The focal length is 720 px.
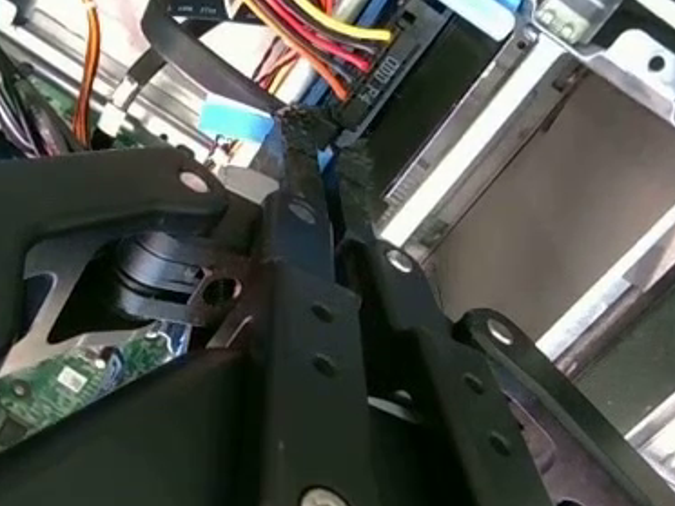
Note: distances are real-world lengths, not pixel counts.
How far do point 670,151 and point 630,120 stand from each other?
0.120ft

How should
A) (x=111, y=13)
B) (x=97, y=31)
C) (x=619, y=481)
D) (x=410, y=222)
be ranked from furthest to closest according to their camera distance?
(x=111, y=13)
(x=97, y=31)
(x=410, y=222)
(x=619, y=481)

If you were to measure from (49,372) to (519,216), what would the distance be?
0.799 feet

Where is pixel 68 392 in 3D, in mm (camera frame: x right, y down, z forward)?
(-140, 73, 365)

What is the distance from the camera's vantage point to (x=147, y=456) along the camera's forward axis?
6.9 centimetres

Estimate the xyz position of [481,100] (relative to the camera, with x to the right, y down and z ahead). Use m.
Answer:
(0.031, -0.033, 0.159)

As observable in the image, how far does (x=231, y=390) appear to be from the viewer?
0.271ft

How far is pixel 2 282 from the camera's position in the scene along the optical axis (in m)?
0.07

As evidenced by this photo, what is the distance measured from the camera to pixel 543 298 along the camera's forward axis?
0.738 feet

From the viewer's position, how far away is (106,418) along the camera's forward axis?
0.07 meters

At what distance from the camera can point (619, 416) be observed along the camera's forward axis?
165 millimetres

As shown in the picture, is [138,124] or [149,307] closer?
[149,307]

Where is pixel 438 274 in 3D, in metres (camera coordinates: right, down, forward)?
(0.042, 0.009, 0.316)

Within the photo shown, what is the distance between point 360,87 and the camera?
0.488 ft

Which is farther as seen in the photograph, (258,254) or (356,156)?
(356,156)

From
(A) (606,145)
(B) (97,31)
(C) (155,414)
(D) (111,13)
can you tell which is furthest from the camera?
(D) (111,13)

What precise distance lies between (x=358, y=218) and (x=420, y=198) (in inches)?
1.50

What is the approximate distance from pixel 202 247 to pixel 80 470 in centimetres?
5.1

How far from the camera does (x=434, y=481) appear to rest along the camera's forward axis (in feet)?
0.28

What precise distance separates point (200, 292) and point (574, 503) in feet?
0.20

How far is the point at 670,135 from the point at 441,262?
0.13 metres

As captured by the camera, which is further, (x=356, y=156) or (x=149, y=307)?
(x=356, y=156)

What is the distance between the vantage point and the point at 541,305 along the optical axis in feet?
0.73
